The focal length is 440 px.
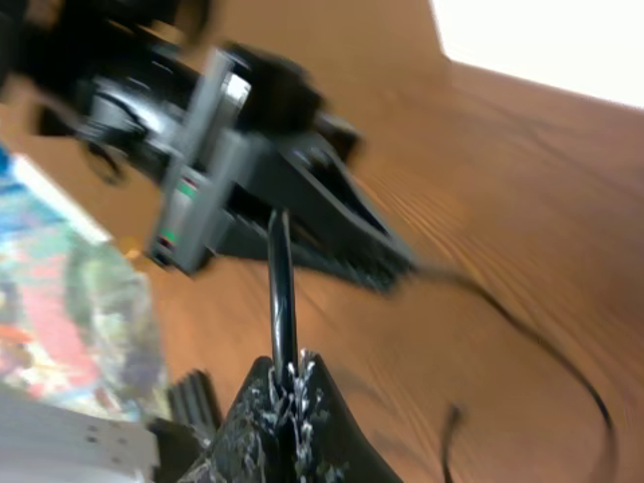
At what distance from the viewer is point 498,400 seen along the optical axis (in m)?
0.47

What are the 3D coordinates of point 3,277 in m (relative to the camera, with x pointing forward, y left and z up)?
(0.799, 0.633, -0.071)

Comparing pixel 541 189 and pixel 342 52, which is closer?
pixel 541 189

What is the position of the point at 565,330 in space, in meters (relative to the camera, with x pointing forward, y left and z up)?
(0.494, -0.259, -0.096)

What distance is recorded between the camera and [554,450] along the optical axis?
42.7cm

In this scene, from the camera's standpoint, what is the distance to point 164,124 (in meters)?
0.17

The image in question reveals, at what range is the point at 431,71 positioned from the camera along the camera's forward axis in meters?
0.96

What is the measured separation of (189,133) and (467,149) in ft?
2.17

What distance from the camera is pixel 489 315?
53.9 centimetres

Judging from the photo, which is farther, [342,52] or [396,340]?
[342,52]

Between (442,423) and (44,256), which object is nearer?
(442,423)

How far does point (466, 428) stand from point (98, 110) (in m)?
0.45

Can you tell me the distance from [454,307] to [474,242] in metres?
0.11

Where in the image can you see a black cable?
[281,290]

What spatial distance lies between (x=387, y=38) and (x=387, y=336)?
62.0cm

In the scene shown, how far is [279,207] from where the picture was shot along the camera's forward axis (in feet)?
0.54

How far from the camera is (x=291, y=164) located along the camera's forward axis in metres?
0.16

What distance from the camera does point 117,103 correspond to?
17.8 centimetres
